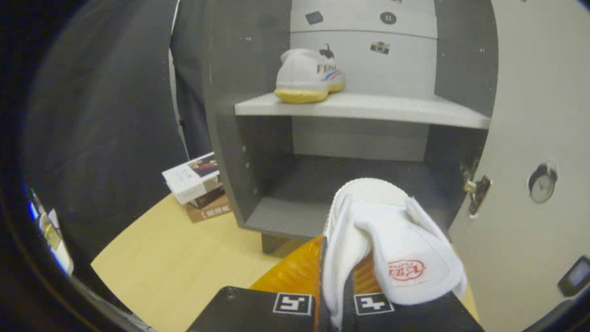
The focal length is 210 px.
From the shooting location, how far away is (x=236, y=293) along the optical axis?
74 millimetres

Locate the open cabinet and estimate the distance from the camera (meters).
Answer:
(246, 80), 0.297 meters

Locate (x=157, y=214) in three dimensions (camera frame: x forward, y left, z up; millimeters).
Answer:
(571, 451, -178)

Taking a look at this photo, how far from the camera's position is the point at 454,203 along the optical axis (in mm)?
275

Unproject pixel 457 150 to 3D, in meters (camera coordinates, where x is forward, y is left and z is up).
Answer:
(0.282, -0.270, 0.028)

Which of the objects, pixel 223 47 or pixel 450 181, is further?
pixel 450 181

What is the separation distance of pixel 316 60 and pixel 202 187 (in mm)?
437

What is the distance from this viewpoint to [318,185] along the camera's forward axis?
42.7 cm

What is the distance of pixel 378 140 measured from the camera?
496mm

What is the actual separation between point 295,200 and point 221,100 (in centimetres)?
23.5

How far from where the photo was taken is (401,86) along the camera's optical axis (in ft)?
1.323

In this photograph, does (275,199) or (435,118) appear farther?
(275,199)

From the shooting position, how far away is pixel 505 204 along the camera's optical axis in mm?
137

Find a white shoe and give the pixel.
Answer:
[386, 243]

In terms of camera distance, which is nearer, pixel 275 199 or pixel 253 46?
pixel 253 46

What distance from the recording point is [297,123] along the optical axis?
0.531 meters

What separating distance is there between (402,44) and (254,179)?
0.447 meters

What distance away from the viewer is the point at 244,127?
1.049ft

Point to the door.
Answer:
(559,112)

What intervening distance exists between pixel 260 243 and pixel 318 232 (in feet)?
0.680
